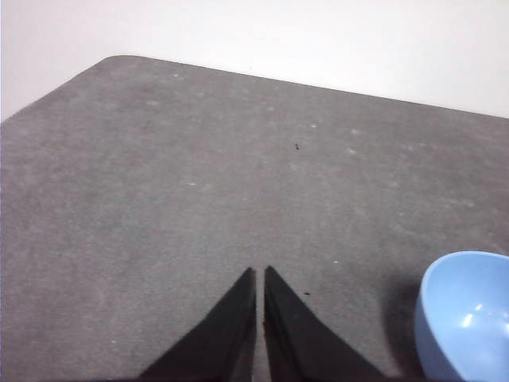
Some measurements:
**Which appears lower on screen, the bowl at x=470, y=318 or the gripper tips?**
the bowl at x=470, y=318

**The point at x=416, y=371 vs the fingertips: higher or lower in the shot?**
lower

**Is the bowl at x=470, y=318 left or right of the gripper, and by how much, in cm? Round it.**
right 15 centimeters

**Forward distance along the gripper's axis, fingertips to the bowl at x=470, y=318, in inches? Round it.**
4 inches

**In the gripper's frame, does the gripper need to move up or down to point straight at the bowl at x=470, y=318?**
down

